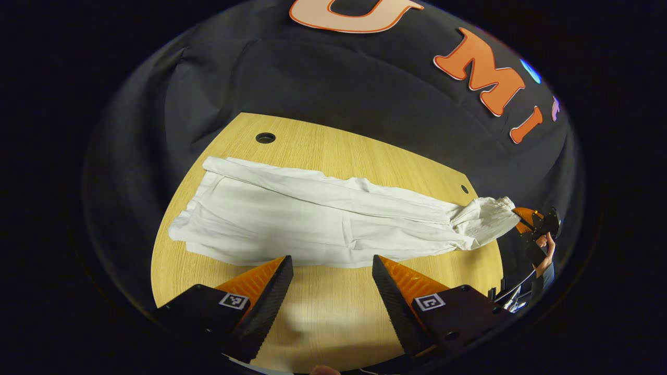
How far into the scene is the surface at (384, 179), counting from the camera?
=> Somewhere near 47.2 cm.
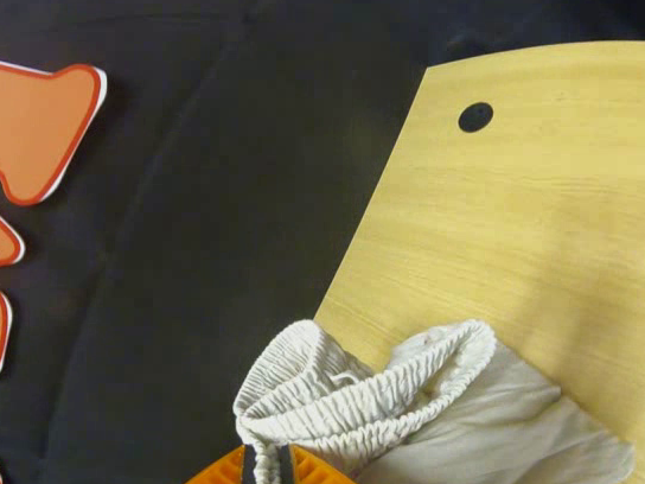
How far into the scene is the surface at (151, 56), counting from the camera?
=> Somewhere near 30.7 cm.
